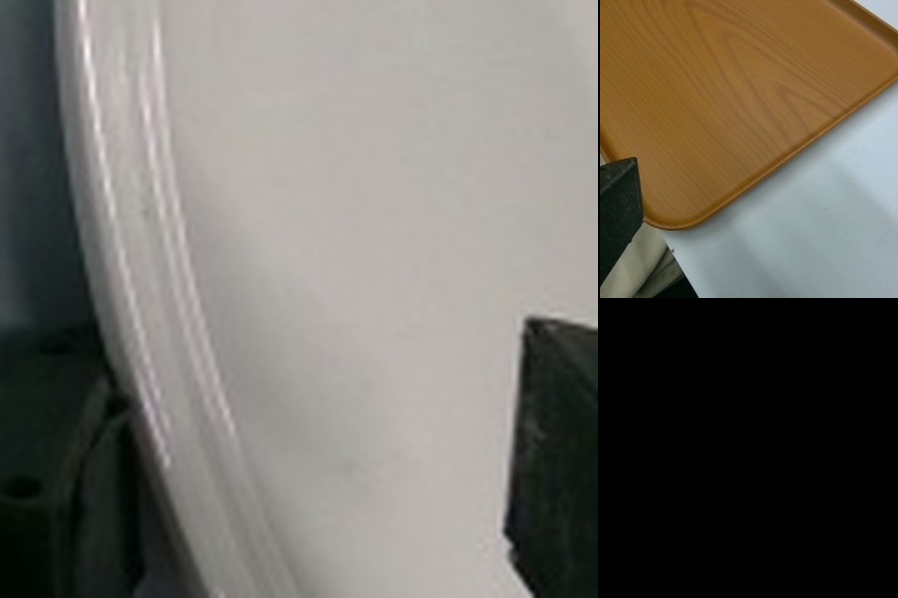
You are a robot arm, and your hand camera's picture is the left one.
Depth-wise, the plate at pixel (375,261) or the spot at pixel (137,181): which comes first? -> The spot at pixel (137,181), by the look of it.
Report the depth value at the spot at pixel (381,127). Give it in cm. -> Close to 15.3 centimeters.
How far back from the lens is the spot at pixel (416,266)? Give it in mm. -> Around 155 millimeters.
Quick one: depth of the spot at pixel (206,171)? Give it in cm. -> Its depth is about 12.0 centimeters.
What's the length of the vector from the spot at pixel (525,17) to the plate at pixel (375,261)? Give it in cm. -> I get 7.6 centimeters.
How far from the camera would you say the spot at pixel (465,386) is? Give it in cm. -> Around 16.0 centimeters.
